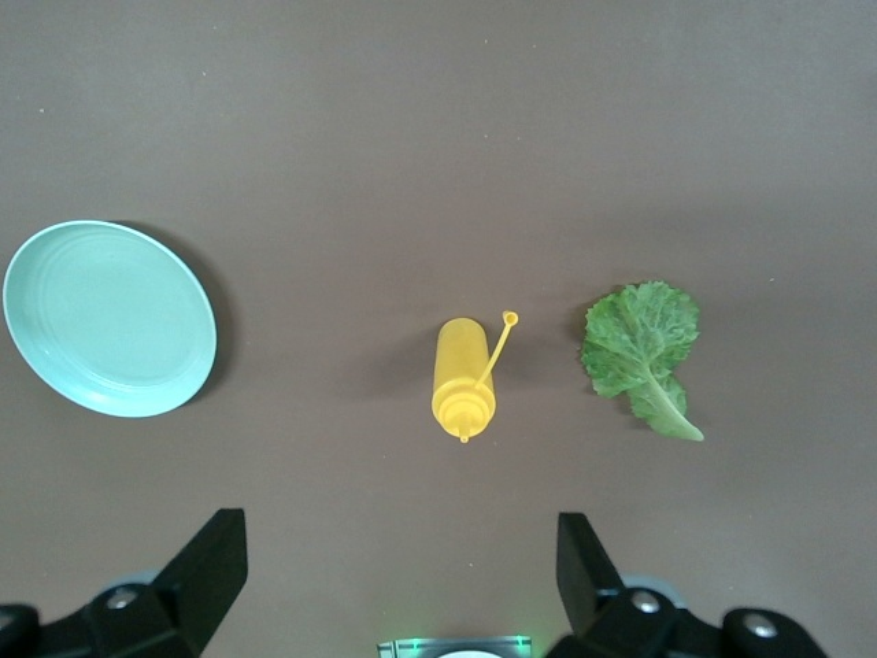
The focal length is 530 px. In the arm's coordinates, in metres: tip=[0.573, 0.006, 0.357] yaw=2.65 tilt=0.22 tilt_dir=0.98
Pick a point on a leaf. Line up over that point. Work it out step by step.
Leaf: pixel (640, 332)
Spot straight below the gripper: (433, 270)
Offset right in the picture ≈ 0.193 m
Offset up in the picture ≈ -0.055 m
Picture right, in the arm's axes = (cos(yaw), sin(yaw)) = (cos(2.65), sin(2.65)) = (-0.882, 0.472)
Picture up, in the arm's axes = (-sin(yaw), cos(yaw)) = (-0.472, -0.882)
Move = offset right × picture right + offset up × picture up = 0.193 × (-0.882, 0.472) + (-0.055) × (-0.472, -0.882) = (-0.144, 0.140) m
Goal = tip + move = (0.573, 0.006) + (-0.144, 0.140) = (0.429, 0.146) m
Length of the move = √((-0.144)² + 0.140²) = 0.201 m
Lined up before moving (within 0.02 m)? 0.201 ≥ 0.02, so no
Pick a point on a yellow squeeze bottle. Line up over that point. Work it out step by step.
Yellow squeeze bottle: pixel (463, 400)
Spot straight below the gripper: (433, 270)
Offset right in the picture ≈ 0.023 m
Offset up in the picture ≈ -0.062 m
Picture right, in the arm's axes = (cos(yaw), sin(yaw)) = (cos(2.65), sin(2.65)) = (-0.882, 0.472)
Picture up, in the arm's axes = (-sin(yaw), cos(yaw)) = (-0.472, -0.882)
Move = offset right × picture right + offset up × picture up = 0.023 × (-0.882, 0.472) + (-0.062) × (-0.472, -0.882) = (0.009, 0.066) m
Goal = tip + move = (0.573, 0.006) + (0.009, 0.066) = (0.582, 0.072) m
Length of the move = √(0.009² + 0.066²) = 0.067 m
Lined up before moving (within 0.02 m)? 0.067 ≥ 0.02, so no
